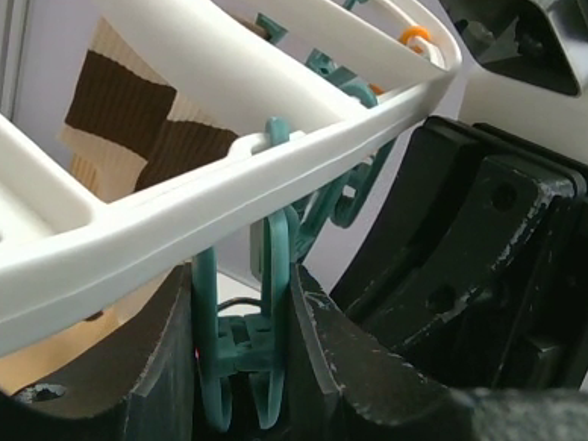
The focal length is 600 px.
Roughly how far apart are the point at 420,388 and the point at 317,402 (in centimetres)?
1.4

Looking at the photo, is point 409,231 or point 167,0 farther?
point 409,231

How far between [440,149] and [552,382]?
81mm

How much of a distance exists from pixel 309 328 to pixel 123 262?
3.4 cm

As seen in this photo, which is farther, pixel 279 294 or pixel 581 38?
pixel 581 38

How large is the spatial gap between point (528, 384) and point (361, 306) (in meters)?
0.055

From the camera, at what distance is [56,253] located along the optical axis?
89mm

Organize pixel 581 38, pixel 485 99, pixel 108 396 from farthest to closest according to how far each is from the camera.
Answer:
1. pixel 485 99
2. pixel 581 38
3. pixel 108 396

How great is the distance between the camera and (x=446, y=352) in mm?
195

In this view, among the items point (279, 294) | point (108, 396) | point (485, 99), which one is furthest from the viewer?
point (485, 99)

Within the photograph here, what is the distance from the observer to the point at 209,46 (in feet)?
0.478

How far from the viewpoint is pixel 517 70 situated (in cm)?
18.8

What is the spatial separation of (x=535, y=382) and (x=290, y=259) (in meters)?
0.096

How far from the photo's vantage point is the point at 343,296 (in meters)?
0.202

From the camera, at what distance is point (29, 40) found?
72.4 cm

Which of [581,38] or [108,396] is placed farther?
[581,38]

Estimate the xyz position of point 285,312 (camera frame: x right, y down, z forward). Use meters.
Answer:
(-0.002, 0.021, 0.135)

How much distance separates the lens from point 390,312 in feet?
0.616

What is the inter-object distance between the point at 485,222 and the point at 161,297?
10.3 centimetres

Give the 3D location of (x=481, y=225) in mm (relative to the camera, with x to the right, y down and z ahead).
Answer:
(54, 1, 178)

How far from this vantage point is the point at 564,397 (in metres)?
0.035

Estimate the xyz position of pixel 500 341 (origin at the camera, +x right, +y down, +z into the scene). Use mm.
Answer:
(63, 37, 188)

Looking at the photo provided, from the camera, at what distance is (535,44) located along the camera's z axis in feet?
0.564
